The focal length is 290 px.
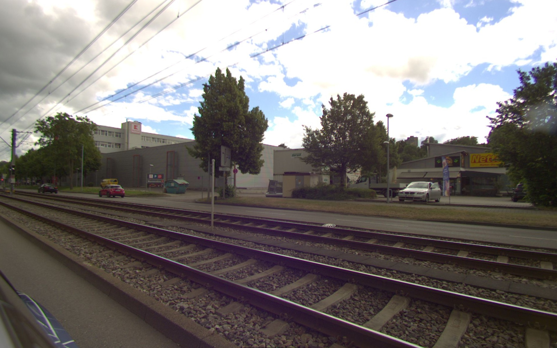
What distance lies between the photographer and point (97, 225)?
10320 millimetres

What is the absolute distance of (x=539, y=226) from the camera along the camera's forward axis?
10984 mm

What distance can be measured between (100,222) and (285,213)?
9428mm

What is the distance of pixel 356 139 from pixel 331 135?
7.02ft

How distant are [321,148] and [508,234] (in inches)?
543

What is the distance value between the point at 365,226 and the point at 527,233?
17.4 ft

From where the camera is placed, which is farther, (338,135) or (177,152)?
(177,152)

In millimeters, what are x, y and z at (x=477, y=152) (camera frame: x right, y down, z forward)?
(28439, -2765, 40584)

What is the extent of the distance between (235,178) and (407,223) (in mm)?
42248

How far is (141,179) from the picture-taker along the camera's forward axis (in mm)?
68667

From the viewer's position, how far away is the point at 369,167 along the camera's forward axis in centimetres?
2410

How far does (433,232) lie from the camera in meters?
9.56

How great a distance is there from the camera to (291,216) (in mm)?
14986

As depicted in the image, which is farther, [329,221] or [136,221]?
[329,221]

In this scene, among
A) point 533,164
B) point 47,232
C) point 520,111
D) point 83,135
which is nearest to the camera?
point 47,232

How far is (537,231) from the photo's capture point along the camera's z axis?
34.4 feet

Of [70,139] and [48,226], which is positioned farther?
[70,139]

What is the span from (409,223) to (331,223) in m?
3.59

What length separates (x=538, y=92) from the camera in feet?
49.5

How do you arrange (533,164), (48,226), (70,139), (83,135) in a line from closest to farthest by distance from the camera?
(48,226)
(533,164)
(70,139)
(83,135)

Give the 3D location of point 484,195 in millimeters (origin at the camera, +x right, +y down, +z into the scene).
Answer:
(26479, 2683, 36518)

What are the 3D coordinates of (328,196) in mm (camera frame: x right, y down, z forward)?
(4593, 1904, 24365)

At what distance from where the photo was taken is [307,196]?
25571 millimetres
